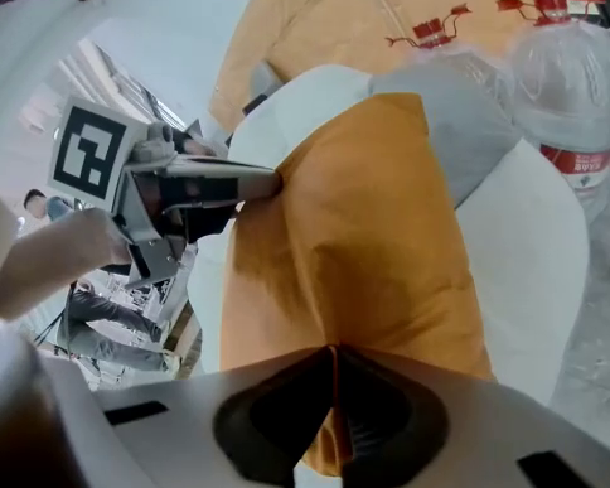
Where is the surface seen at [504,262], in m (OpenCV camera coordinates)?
(0.235, 0.020, 0.153)

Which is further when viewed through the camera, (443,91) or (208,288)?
(208,288)

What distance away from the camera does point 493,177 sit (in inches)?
6.89

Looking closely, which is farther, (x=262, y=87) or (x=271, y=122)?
(x=262, y=87)

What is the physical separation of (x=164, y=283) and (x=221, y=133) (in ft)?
5.115

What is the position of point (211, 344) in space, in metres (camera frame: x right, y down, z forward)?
(-0.260, 0.266, 0.463)

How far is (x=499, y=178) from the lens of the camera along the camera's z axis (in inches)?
6.53

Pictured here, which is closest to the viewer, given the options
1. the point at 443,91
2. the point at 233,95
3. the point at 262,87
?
the point at 443,91

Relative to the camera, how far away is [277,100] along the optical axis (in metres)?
0.397

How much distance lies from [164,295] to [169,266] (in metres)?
2.015

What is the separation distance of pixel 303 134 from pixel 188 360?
1.551 meters

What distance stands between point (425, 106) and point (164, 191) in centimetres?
32.5

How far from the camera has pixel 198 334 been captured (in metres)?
1.209

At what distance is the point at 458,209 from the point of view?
222 mm

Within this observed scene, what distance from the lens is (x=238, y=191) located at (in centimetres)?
16.6

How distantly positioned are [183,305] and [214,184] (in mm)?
1669

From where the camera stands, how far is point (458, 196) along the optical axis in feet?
0.721

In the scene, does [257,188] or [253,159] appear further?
[253,159]

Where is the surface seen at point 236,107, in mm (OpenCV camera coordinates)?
(-518, -973, 1211)

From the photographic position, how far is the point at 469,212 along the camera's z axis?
205 millimetres

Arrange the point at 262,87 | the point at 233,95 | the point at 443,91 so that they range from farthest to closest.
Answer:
the point at 233,95 > the point at 262,87 > the point at 443,91

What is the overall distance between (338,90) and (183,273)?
2.028m

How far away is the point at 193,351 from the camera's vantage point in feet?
3.879
